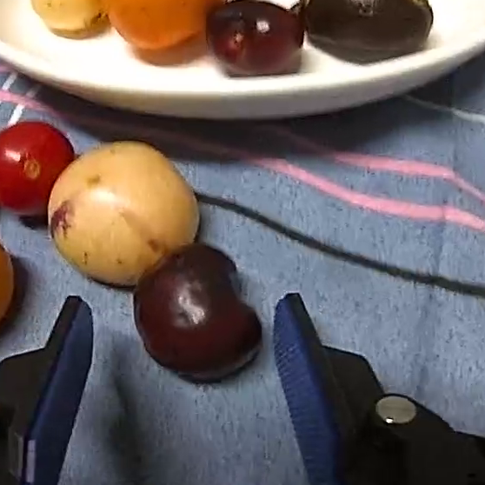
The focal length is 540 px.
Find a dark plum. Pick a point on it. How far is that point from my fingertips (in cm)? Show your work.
Where the fingertips would meet: at (189, 321), depth ≈ 12.9 cm
Dark plum: at (195, 311), depth ≈ 11.8 cm
Ahead = object depth - fingertip depth = 11.8 - 12.9 = -1.1 cm
Right of the fingertips ≈ 0.1 cm
Down from the fingertips ≈ -0.5 cm
Straight-line distance = √(ahead² + right² + down²) = √((-1.1)² + 0.1² + (-0.5)²) = 1.2 cm
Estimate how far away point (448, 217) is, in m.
0.14
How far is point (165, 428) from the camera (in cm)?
12.0
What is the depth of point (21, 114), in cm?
19.6
